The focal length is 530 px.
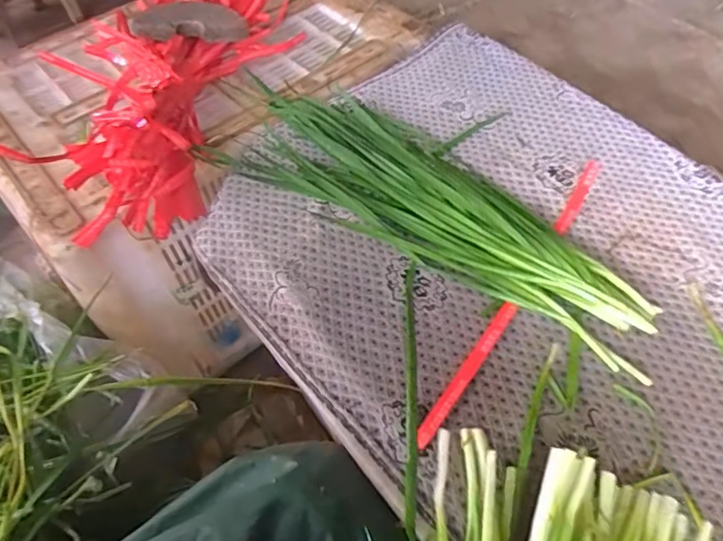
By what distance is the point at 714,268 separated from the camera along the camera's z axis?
0.501 metres

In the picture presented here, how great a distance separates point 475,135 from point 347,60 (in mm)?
232

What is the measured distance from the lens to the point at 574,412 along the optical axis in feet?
1.376

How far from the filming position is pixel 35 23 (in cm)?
152.4

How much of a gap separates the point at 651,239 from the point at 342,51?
18.70 inches

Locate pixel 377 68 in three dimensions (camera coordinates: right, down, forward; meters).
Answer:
(0.022, -0.274, 0.717)

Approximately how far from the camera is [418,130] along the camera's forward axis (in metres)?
0.622

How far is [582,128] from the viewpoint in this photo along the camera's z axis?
2.028 ft

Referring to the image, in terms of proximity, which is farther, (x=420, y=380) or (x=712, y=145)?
(x=712, y=145)

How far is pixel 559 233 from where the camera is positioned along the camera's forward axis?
0.525 m

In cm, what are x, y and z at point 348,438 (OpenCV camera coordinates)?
(-1.0, 13.9, 43.5)

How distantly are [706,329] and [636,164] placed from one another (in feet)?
0.688

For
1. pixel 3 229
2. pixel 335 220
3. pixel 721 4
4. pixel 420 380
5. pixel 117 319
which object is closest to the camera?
pixel 420 380

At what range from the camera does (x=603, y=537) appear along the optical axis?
0.318 metres

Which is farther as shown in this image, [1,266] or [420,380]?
[1,266]

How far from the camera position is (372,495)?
1.382 ft

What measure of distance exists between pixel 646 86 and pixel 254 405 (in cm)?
119.9

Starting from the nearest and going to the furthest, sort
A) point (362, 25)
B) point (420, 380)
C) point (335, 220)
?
point (420, 380), point (335, 220), point (362, 25)

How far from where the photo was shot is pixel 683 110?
1.238 metres

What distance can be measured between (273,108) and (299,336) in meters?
0.317

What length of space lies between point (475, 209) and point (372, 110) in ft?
0.709

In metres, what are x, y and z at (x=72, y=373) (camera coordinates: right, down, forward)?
(-0.319, 0.113, 0.582)

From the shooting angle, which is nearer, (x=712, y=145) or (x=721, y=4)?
(x=712, y=145)
